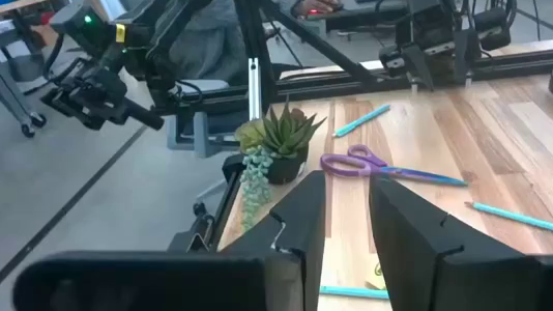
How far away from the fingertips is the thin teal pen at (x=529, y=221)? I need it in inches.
14.3 inches
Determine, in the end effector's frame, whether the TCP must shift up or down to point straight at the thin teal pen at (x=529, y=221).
Down
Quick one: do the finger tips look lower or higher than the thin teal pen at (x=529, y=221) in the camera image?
Higher
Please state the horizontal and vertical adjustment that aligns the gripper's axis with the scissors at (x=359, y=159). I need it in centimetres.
Right: 5.5 centimetres; down: 17.1 centimetres
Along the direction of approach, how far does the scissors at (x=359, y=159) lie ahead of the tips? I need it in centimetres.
36.5 centimetres
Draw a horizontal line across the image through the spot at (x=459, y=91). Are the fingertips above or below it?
Below
